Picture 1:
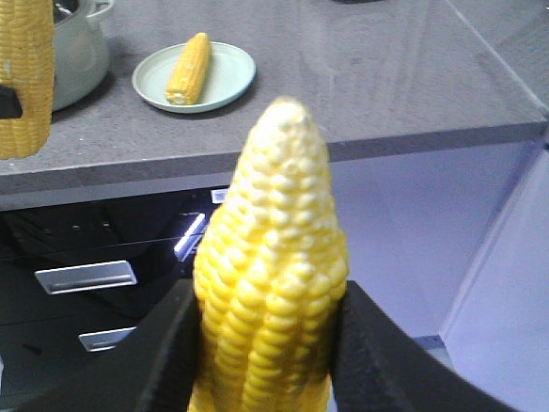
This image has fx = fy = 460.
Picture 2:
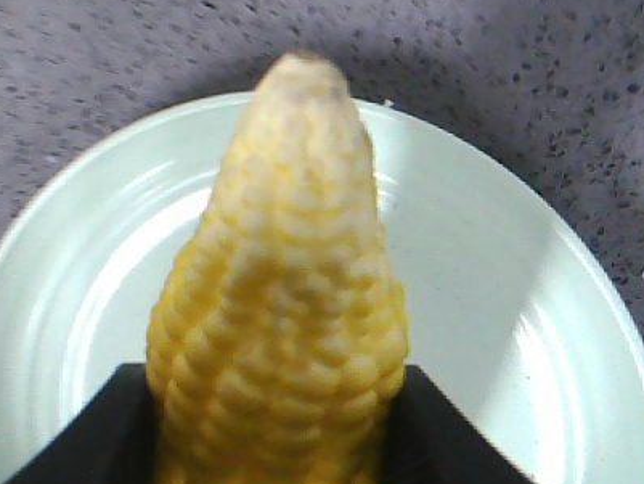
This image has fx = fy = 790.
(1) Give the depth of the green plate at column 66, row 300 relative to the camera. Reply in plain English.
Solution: I'd estimate 23.7 centimetres.
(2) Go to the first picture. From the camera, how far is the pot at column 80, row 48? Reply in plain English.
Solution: Close to 69.8 centimetres.
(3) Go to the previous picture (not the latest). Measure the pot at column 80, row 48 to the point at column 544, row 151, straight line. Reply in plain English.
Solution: My estimate is 68.8 centimetres.
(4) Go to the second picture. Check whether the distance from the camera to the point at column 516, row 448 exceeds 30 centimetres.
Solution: No.
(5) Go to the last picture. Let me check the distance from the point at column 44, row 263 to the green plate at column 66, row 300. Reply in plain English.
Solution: Approximately 1.4 centimetres.
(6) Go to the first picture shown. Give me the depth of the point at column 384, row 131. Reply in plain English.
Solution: Close to 68.6 centimetres.
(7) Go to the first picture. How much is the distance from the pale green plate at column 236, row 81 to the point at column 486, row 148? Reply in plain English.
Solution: That's roughly 39.7 centimetres.
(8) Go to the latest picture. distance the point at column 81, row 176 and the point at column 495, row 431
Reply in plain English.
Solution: Straight line: 13.2 centimetres.
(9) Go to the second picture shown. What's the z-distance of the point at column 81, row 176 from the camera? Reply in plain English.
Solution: The depth is 22.0 centimetres.
